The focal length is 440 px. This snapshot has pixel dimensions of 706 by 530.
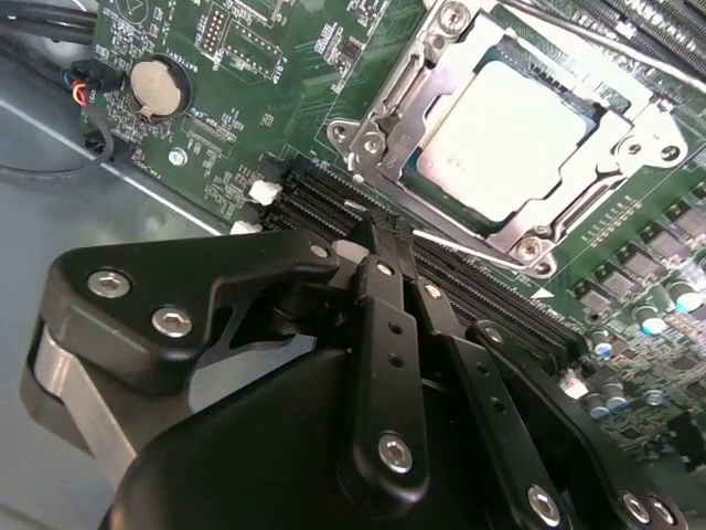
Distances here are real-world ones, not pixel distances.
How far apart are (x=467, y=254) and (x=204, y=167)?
0.371ft

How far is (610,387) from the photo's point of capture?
0.632ft

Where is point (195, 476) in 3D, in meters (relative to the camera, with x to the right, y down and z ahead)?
(-0.019, 0.026, 0.054)

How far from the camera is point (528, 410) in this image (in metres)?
0.100

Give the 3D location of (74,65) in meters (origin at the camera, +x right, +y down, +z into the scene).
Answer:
(-0.098, -0.070, 0.154)

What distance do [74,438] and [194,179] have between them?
128 millimetres

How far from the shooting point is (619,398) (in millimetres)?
187

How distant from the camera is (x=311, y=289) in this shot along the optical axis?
107mm

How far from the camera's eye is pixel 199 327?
0.235ft

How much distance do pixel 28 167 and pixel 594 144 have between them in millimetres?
199

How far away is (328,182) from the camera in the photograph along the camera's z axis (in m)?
0.169

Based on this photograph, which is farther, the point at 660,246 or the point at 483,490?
the point at 660,246

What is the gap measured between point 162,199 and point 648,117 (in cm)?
18.1

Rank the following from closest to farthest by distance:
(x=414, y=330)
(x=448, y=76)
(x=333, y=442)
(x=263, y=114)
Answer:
(x=333, y=442) < (x=414, y=330) < (x=448, y=76) < (x=263, y=114)

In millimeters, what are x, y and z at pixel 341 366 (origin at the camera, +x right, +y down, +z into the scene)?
(-2, 20, 84)

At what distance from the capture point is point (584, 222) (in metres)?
0.159

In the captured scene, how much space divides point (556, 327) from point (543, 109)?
0.299 feet

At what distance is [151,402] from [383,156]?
115 millimetres

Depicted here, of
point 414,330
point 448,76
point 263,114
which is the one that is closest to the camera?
point 414,330

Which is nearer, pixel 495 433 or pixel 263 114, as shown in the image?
pixel 495 433

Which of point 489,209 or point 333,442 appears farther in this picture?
point 489,209

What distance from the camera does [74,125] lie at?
0.608 feet

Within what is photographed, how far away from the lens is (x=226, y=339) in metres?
0.096
